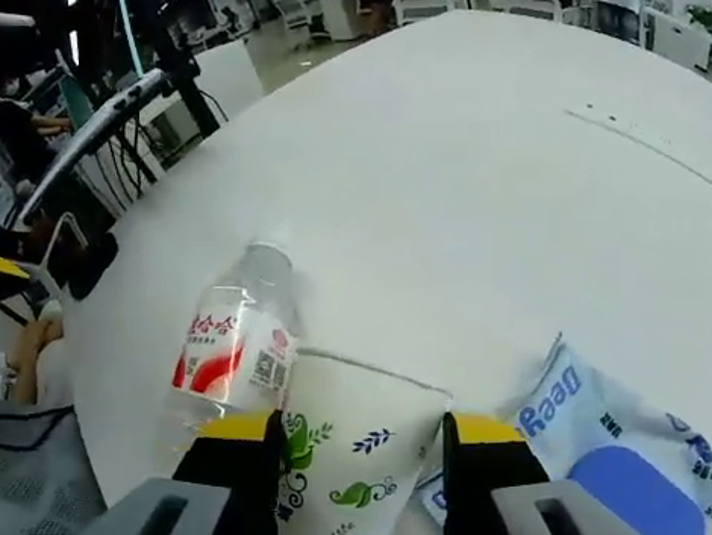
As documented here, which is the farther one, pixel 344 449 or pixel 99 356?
pixel 99 356

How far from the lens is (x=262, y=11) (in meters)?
3.793

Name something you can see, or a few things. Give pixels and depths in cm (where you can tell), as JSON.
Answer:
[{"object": "clear water bottle", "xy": [231, 346]}, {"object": "white paper cup", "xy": [347, 459], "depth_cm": 8.8}]

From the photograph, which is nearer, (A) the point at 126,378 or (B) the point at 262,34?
(A) the point at 126,378

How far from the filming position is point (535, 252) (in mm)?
183

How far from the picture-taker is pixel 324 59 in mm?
2959

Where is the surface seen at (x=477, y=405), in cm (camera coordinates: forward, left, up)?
(14.1, -6.1, -6.9)

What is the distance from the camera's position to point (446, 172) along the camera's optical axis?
248 millimetres

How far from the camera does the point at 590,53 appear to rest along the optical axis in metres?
0.374

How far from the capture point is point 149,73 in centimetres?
29.0

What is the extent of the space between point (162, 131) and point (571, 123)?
3153 millimetres

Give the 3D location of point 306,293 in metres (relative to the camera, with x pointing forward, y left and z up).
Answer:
(0.211, 0.033, -0.017)

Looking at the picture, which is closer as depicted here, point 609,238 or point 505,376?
point 505,376

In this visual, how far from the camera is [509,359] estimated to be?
0.150 m

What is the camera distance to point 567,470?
0.101 metres

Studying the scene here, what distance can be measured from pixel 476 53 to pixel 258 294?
50.9 centimetres

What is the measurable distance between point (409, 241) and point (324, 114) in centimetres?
24.9

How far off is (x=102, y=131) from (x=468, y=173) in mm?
425
